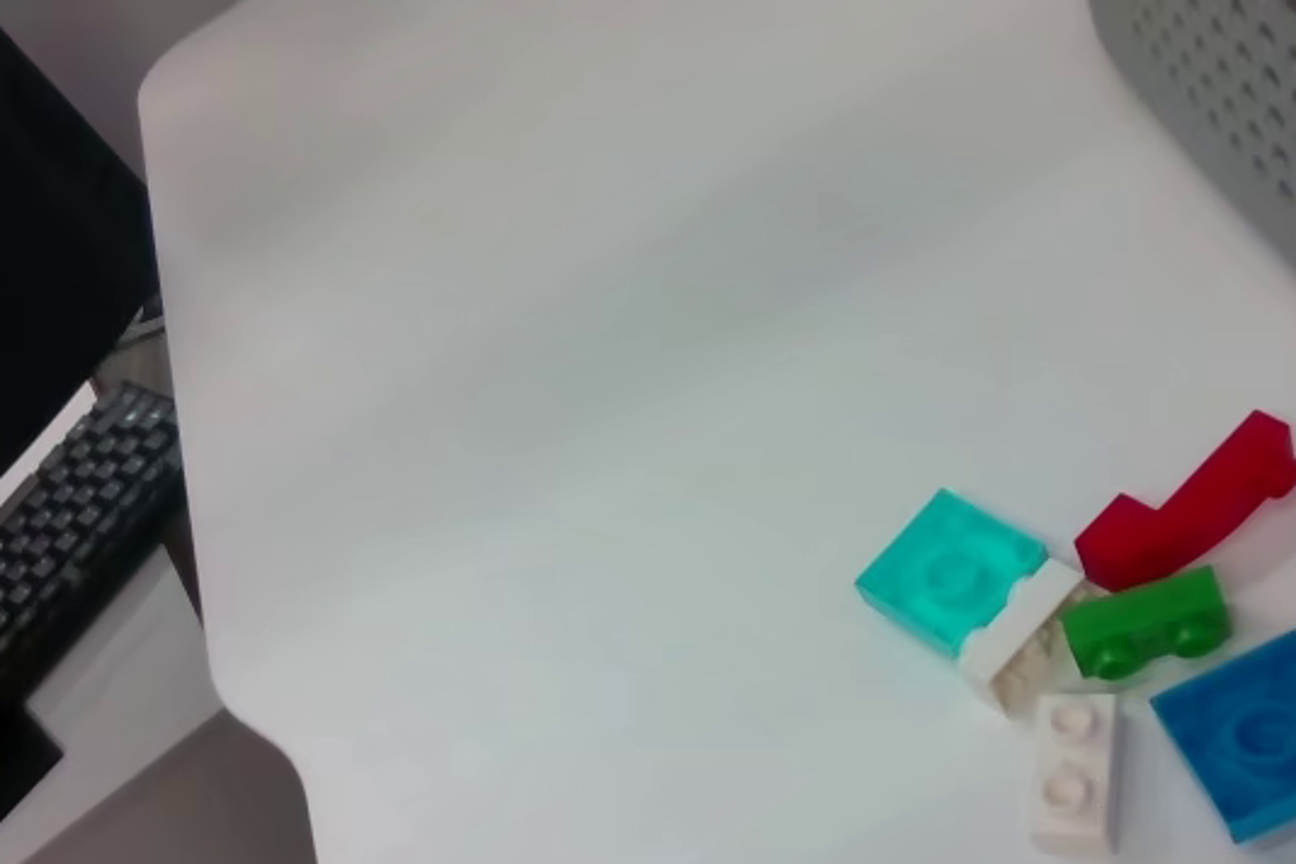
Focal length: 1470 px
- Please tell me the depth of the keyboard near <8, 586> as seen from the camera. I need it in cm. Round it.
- approximately 84 cm
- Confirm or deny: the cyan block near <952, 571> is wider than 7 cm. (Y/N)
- N
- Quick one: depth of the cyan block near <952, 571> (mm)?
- approximately 335 mm
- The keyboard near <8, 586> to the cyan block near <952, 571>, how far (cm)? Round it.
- approximately 67 cm
